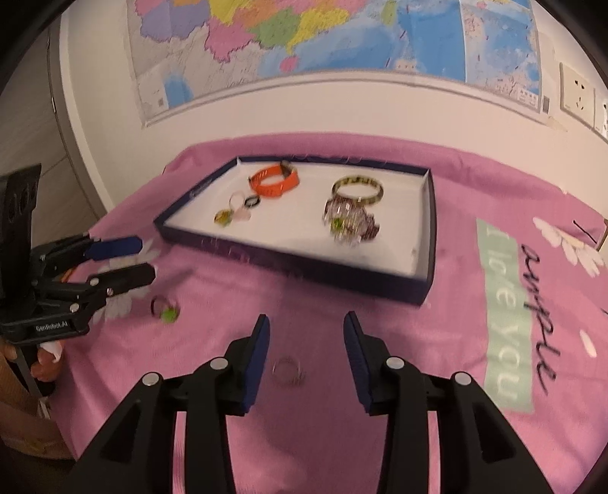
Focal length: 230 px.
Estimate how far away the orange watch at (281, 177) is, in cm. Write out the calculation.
True size ≈ 6.2 cm
Opposite edges: (253, 190), (297, 171)
Apparent size = √((297 - 253)² + (190 - 171)²) = 48 px
Depth = focal length × true size / apparent size = 230 × 6.2 / 48 = 29.7 cm
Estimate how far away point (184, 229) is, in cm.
21.7
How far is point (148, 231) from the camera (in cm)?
29.0
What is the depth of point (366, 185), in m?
0.282
